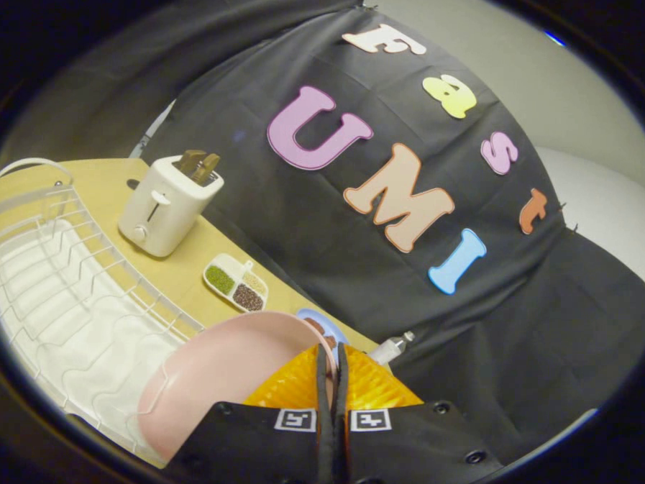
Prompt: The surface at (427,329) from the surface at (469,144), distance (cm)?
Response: They're about 93.6 centimetres apart.

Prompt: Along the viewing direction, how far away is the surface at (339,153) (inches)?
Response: The surface at (339,153) sits about 29.0 inches away.

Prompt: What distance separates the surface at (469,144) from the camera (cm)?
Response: 75.4 centimetres, roughly.

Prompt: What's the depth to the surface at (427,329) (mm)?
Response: Looks like 901 millimetres.

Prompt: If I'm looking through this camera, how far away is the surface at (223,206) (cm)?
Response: Close to 74.9 centimetres.

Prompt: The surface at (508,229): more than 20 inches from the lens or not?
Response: Yes.

